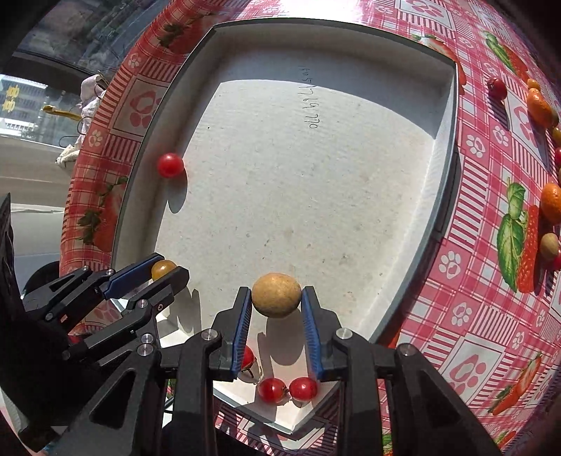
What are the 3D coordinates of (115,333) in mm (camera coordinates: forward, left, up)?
(82, 84, -49)

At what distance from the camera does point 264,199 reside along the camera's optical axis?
0.143 m

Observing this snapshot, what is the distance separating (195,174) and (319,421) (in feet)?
0.789

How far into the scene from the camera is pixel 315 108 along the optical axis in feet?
0.423

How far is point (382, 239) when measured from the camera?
0.398ft

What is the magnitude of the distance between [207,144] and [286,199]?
83 mm

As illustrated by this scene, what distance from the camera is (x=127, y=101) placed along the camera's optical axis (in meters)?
0.152

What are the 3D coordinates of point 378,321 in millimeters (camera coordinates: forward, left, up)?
(97, -54, -43)

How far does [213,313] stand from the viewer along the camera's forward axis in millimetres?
161

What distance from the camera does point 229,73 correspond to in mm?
151

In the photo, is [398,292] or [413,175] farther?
[413,175]

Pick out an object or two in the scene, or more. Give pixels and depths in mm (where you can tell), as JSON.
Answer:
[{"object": "shallow white tray", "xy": [452, 116]}, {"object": "tan round fruit", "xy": [276, 294], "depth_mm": 113}]

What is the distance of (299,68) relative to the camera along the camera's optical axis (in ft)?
0.427

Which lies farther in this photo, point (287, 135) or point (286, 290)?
point (287, 135)

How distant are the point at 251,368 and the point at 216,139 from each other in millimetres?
185

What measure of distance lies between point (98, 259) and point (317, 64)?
295 mm

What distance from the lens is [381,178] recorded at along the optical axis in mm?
119
